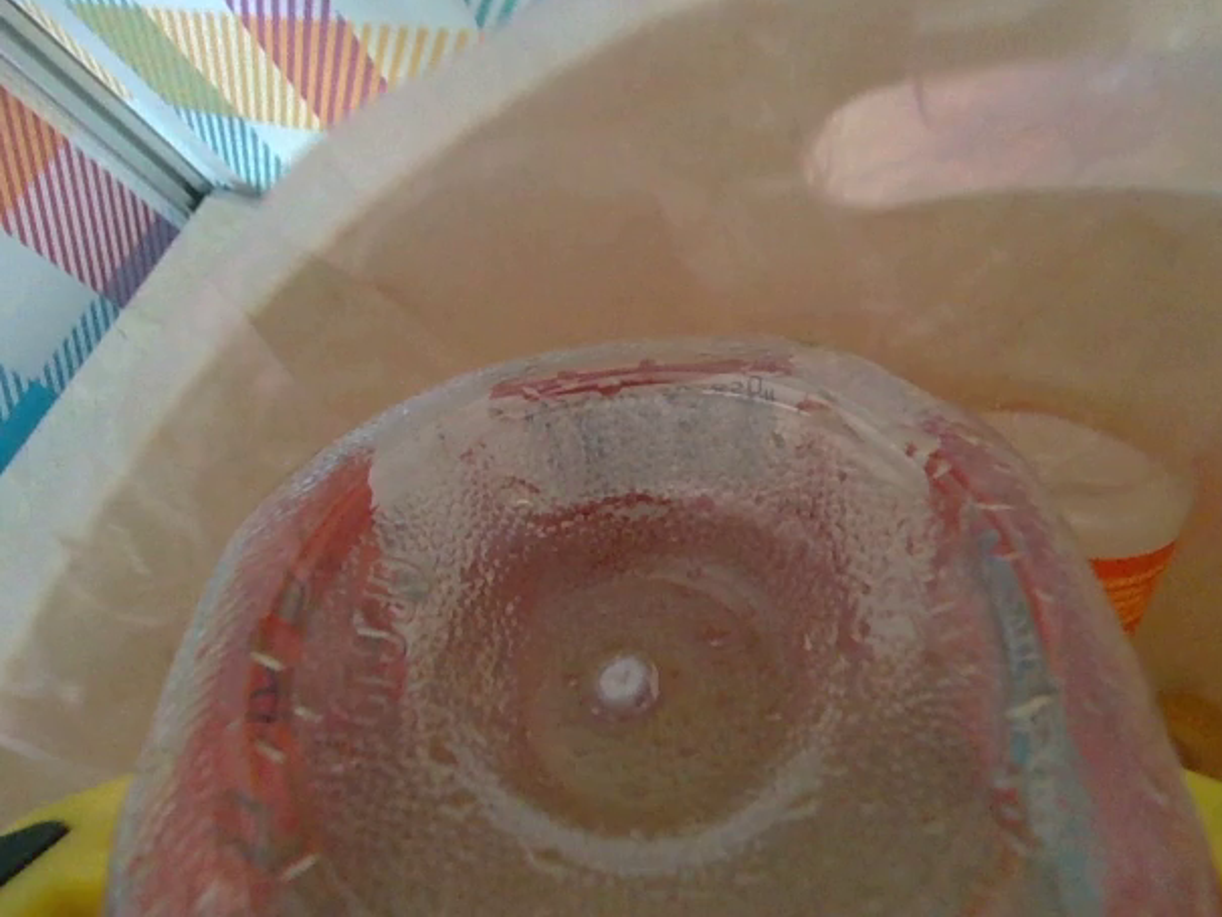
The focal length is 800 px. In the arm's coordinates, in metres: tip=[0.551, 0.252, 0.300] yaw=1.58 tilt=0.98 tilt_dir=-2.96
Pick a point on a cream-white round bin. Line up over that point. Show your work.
Cream-white round bin: at (994, 178)
Spot straight below the gripper: (649, 734)
Gap right in the image ≈ 0.059 m
Gap up in the image ≈ 0.091 m
Image right, in the arm's axes = (cos(yaw), sin(yaw)) = (cos(1.58), sin(1.58)) = (-0.009, 1.000)
Image up, in the arm's axes = (-sin(yaw), cos(yaw)) = (-1.000, -0.009)
Move = gap right * image right + gap up * image up = 0.059 * (-0.009, 1.000) + 0.091 * (-1.000, -0.009) = (-0.092, 0.058) m
Target = tip + move = (0.551, 0.252) + (-0.092, 0.058) = (0.459, 0.310) m
Length of the move = sqrt((-0.092)^2 + 0.058^2) = 0.109 m
Lined up already (within 0.02 m)? 0.109 >= 0.02, so no
